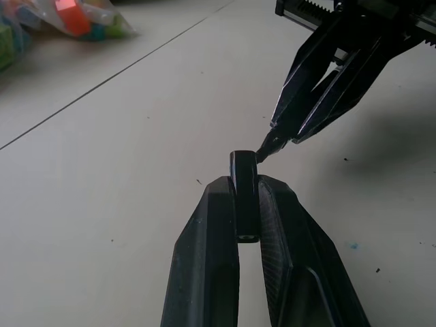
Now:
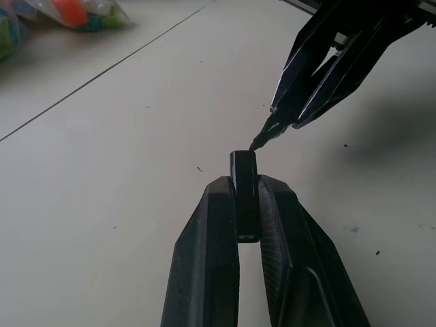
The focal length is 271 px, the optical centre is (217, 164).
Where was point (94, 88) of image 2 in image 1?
[95, 97]
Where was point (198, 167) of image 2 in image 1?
[197, 180]
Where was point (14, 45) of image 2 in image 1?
[17, 53]
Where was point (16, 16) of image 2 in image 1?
[19, 25]
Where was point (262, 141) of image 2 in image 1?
[262, 156]
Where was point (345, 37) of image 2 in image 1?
[345, 53]
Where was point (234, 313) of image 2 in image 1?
on the gripper
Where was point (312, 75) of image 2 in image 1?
[312, 90]
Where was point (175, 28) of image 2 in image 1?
[177, 39]
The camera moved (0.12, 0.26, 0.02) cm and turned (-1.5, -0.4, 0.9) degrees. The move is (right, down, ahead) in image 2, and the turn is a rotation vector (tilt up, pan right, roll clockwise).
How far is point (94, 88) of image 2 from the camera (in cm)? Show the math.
Match in image 1: (95, 97)
Lens distortion: small
With the camera's turn undone = (95, 97) rotated by (1.5, 0.4, -0.9) degrees = (95, 92)
Parallax in y = 92 - 88 = 4 px, too small to triangulate
Depth by eye: about 19.7 cm
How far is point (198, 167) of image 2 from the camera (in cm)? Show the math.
Match in image 1: (197, 180)
Lens distortion: small
With the camera's turn undone = (197, 180) rotated by (1.5, 0.4, -0.9) degrees = (199, 173)
Parallax in y = 173 - 167 = 6 px, too small to triangulate
Depth by eye: about 13.6 cm
